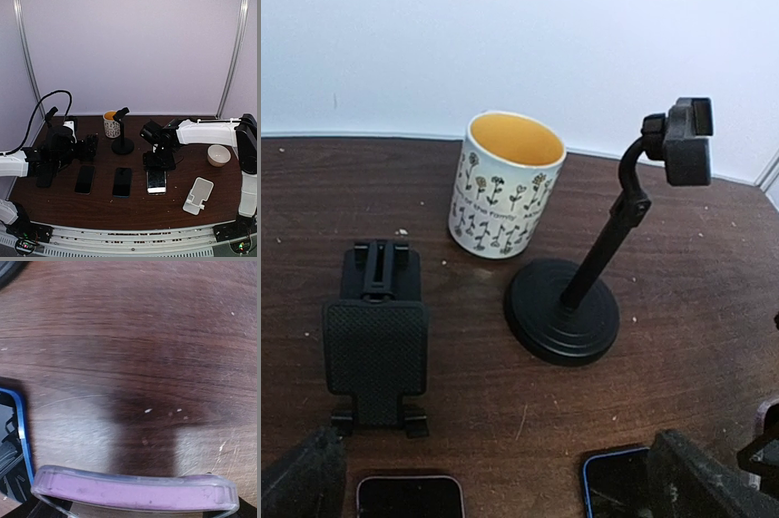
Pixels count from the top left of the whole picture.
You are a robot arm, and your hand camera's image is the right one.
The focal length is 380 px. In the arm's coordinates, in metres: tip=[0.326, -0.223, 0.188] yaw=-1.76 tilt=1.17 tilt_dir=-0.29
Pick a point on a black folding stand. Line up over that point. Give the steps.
Black folding stand: at (374, 345)
Where the gripper would land: (438, 503)
Error right in the image ≈ -0.053 m
Error up in the image ≈ 0.090 m
Image right, in the arm's axes = (cos(yaw), sin(yaw)) = (cos(-1.76), sin(-1.76)) = (-0.188, -0.982)
Image up, in the arm's axes = (-sin(yaw), cos(yaw)) = (0.982, -0.188)
Move = error right × image right + error up × image up = -0.053 × (-0.188, -0.982) + 0.090 × (0.982, -0.188) = (0.098, 0.035) m
Goal = tip + move = (0.326, -0.223) + (0.098, 0.035) = (0.424, -0.188) m
Length of the move = √(0.098² + 0.035²) = 0.104 m
Lined up before the move (within 0.02 m)? 0.104 ≥ 0.02, so no
